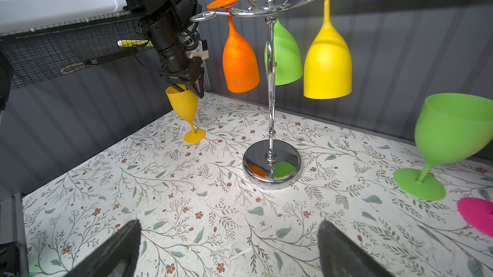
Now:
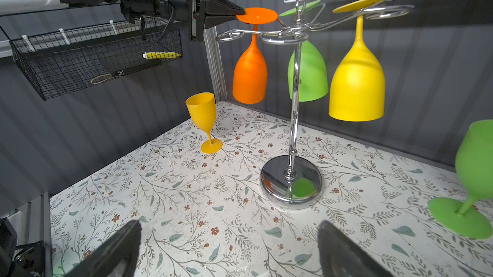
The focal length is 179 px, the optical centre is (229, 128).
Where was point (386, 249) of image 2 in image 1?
[357, 217]
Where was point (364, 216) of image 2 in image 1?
[339, 189]
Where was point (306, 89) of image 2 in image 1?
[282, 73]
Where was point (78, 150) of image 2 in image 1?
[52, 147]
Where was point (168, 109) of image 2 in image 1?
[149, 101]
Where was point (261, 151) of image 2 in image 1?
[243, 138]
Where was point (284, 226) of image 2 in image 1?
[266, 205]
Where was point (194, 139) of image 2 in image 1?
[177, 130]
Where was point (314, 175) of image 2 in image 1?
[294, 158]
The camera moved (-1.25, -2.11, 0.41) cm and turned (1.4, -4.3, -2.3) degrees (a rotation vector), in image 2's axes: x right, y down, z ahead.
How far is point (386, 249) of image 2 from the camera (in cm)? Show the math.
Match in image 1: (357, 217)
Lens distortion: small, but non-square pixels can throw off triangulation
Depth ≈ 30.1 cm
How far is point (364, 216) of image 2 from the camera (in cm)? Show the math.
Match in image 1: (339, 189)
Lens distortion: small, but non-square pixels can throw off triangulation
Depth ≈ 35.0 cm
